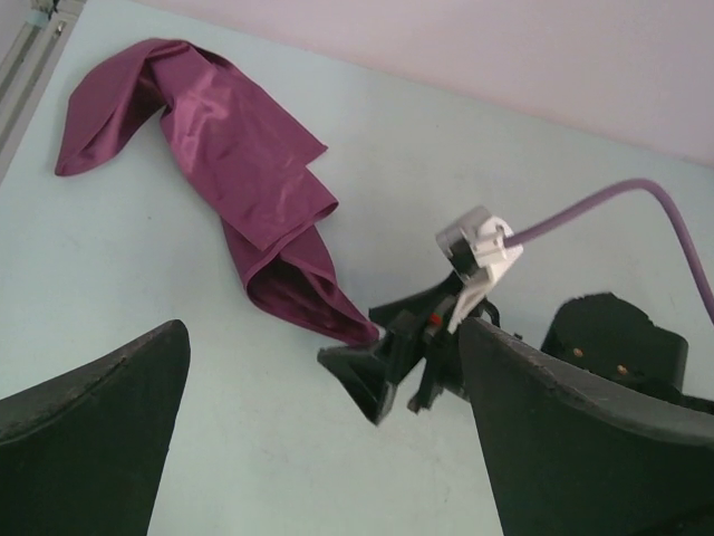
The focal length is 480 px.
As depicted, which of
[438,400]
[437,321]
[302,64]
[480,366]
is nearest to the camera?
[480,366]

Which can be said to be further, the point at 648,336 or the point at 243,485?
the point at 243,485

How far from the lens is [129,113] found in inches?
20.07

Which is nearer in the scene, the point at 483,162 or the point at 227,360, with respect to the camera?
the point at 227,360

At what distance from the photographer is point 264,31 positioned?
66.6 cm

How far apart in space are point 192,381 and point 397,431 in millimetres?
202

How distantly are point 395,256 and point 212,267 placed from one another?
21.3 centimetres

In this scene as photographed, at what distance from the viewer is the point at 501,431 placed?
117 millimetres

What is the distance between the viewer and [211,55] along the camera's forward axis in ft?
1.920

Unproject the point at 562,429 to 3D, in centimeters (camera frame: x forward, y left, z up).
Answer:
(8.7, -3.7, -2.9)

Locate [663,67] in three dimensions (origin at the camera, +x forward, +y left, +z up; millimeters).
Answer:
(747, -458, 301)

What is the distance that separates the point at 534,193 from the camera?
2.345 ft

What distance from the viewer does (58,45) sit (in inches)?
21.59

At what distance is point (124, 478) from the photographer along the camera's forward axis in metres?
0.103

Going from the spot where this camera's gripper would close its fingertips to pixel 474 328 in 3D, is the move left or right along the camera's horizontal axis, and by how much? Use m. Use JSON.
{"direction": "right", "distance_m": 0.045}

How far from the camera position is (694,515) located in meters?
0.061

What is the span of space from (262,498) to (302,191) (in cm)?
31.3

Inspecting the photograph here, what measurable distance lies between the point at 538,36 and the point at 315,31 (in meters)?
0.315

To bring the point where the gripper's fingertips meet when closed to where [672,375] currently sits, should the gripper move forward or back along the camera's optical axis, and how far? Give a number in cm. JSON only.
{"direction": "forward", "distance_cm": 10.0}

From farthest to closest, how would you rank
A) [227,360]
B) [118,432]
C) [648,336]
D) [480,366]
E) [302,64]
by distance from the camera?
[302,64], [227,360], [648,336], [480,366], [118,432]

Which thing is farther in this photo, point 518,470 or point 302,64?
point 302,64

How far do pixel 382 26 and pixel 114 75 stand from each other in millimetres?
362

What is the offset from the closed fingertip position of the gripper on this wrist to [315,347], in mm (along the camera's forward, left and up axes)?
(332, 31, -62)

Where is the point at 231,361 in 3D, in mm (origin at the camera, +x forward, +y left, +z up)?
(444, 118, -88)

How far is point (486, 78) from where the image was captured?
29.55 inches

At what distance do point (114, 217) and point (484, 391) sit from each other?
0.448m

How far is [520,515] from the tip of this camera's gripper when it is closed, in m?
0.073
